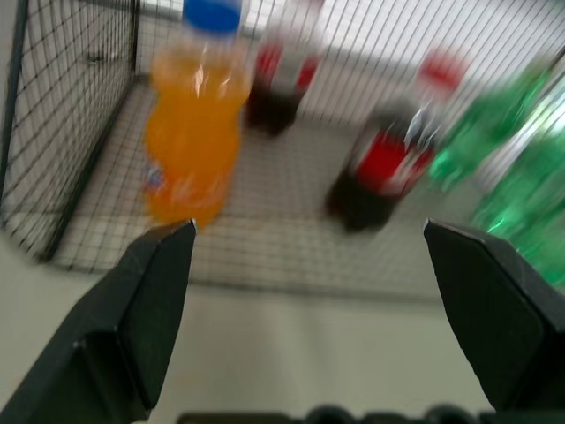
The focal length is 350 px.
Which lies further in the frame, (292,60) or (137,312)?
(292,60)

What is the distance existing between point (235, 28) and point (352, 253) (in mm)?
180

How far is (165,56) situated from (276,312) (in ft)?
0.54

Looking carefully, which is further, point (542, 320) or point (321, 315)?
point (321, 315)

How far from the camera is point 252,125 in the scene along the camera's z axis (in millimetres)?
363

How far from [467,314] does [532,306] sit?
0.064 feet

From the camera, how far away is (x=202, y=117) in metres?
0.20

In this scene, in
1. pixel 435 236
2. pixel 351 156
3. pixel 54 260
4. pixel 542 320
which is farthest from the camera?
pixel 351 156

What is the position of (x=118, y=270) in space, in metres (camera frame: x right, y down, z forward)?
(-0.032, 0.011, 0.068)

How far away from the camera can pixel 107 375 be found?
0.06 m

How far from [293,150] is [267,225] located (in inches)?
4.27

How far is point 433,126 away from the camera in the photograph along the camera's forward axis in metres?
0.25

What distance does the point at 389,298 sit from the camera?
0.26m

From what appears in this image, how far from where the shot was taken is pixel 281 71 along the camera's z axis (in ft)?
1.06

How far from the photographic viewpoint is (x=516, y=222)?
352mm

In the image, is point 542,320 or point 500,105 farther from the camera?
point 500,105

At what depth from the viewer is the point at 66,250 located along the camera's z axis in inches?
8.59

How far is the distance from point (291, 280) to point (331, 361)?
0.06 metres

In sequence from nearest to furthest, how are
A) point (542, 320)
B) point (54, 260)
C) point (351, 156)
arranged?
point (542, 320) < point (54, 260) < point (351, 156)

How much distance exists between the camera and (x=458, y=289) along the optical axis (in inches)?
3.34

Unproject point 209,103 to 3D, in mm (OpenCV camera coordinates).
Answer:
(-40, -60, 189)

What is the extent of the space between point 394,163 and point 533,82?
197mm

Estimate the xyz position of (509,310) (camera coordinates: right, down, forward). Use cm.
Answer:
(4.4, 1.9, 6.7)
